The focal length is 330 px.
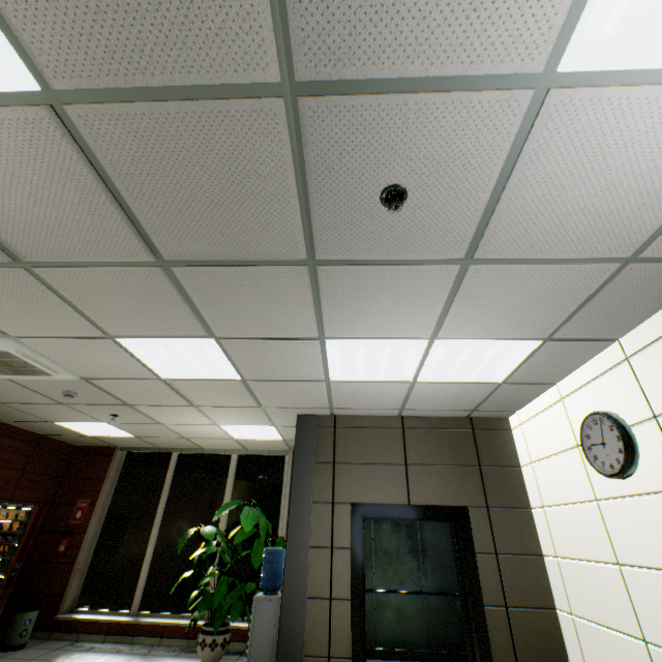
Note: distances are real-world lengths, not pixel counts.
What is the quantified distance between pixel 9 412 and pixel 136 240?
559cm

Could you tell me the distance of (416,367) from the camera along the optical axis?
351 centimetres

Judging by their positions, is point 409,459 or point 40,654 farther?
point 40,654

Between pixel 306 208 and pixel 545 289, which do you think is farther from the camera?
pixel 545 289

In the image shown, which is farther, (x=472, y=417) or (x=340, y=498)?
(x=472, y=417)

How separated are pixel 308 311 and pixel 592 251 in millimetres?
1921

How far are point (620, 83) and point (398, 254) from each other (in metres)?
1.17

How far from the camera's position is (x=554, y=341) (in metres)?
2.96

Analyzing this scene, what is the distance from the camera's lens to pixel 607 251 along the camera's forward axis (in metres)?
2.02

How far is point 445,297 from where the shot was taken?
246cm

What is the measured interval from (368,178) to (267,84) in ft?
1.95

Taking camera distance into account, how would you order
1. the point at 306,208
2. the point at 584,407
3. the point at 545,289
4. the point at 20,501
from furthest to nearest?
the point at 20,501, the point at 584,407, the point at 545,289, the point at 306,208

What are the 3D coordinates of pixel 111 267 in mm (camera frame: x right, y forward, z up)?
(-1516, 2283, 439)

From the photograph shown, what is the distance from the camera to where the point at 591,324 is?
2701 mm

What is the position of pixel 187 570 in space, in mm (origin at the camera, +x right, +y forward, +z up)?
(-2791, 6449, -4666)

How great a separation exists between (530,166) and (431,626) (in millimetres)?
7119

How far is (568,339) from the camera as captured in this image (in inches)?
116

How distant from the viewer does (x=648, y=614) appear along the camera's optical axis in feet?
8.54

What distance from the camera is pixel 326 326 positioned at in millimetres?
2854

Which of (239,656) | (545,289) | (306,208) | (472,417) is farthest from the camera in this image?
(239,656)

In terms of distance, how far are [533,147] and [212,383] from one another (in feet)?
12.4

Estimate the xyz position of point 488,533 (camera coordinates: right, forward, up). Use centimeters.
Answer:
(197, 414, -253)

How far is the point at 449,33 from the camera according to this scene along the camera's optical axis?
117 centimetres
